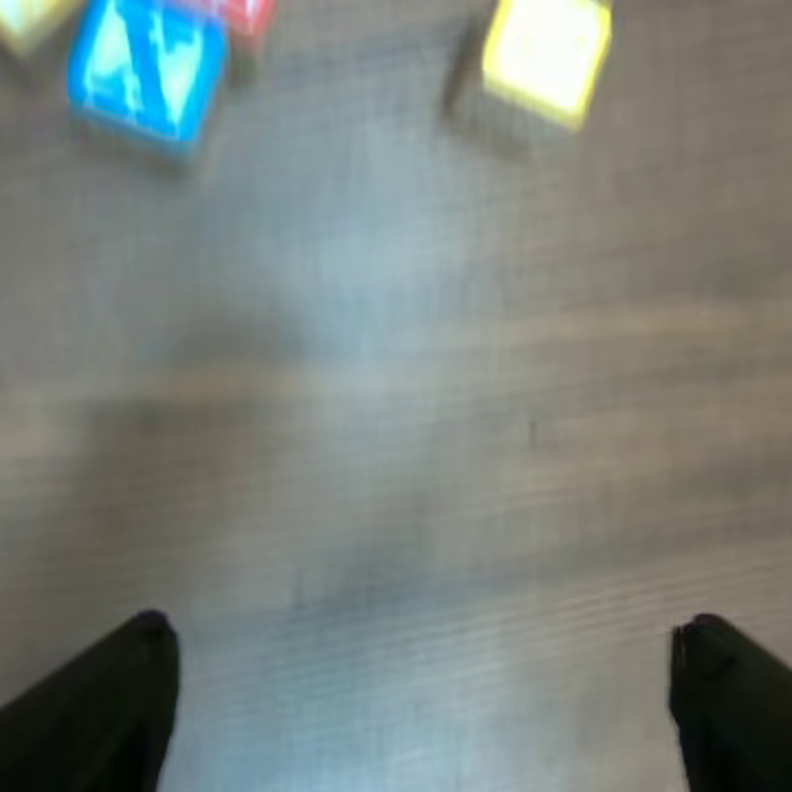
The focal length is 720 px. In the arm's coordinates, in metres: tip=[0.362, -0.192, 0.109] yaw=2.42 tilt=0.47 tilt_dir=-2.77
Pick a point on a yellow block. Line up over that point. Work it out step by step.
Yellow block: pixel (546, 40)
Going straight down, the gripper lands at: (326, 494)
Offset right in the picture ≈ 0.053 m
Offset up in the picture ≈ 0.123 m
Picture right, in the arm's axes = (cos(yaw), sin(yaw)) = (cos(2.42), sin(2.42)) = (-0.751, 0.661)
Picture up, in the arm's axes = (-sin(yaw), cos(yaw)) = (-0.661, -0.751)
Move = offset right × picture right + offset up × picture up = 0.053 × (-0.751, 0.661) + 0.123 × (-0.661, -0.751) = (-0.121, -0.057) m
Target = tip + move = (0.362, -0.192) + (-0.121, -0.057) = (0.241, -0.249) m
Length of the move = √((-0.121)² + (-0.057)²) = 0.134 m
Lined up before the move (within 0.02 m)? 0.134 ≥ 0.02, so no
